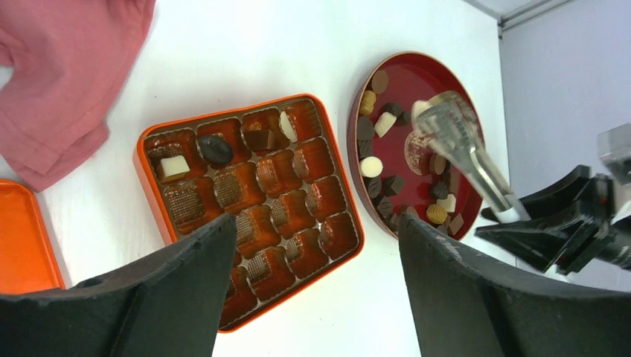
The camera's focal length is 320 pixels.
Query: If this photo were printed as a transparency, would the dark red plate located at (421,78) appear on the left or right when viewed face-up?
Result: right
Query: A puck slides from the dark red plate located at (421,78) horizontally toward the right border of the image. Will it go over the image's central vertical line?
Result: no
